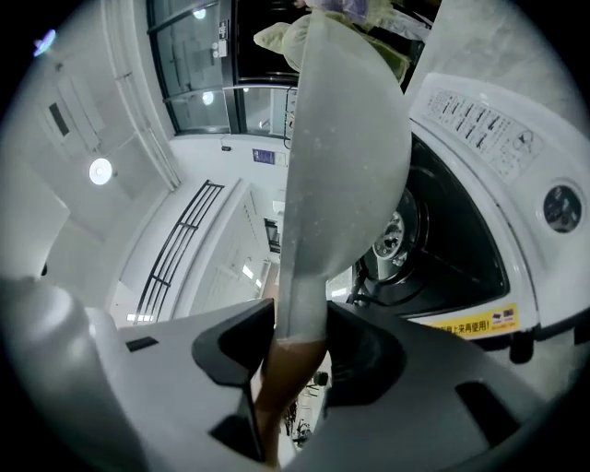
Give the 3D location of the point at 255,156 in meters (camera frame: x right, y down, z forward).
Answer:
(-0.841, -1.567, 2.434)

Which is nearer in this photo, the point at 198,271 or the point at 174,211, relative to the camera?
the point at 198,271

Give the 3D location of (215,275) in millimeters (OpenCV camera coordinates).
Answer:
(-1951, 904, 2903)

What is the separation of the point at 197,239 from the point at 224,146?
188.7 cm

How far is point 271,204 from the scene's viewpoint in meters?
3.627

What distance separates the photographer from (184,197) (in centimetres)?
289.8

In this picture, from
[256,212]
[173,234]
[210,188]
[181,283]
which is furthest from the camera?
[256,212]

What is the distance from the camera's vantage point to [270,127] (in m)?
2.152

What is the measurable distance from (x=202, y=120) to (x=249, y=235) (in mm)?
3519

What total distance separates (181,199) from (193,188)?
427mm

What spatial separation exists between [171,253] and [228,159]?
90.36 inches

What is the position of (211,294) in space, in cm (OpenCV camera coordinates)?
(-207.6, 138.2, 285.4)

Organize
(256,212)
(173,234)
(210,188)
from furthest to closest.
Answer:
1. (256,212)
2. (210,188)
3. (173,234)

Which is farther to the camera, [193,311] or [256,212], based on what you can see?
[256,212]

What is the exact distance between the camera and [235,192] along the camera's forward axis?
2871 mm

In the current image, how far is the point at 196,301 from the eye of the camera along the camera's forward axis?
1.992 m

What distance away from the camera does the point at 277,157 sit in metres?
2.397

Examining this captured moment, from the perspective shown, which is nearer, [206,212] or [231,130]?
[231,130]

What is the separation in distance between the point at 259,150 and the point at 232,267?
3.176 metres

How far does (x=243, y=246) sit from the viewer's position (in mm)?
4330

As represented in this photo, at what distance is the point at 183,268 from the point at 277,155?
2636mm

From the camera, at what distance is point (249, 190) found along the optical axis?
10.316 feet

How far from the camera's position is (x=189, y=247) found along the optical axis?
85.75 inches
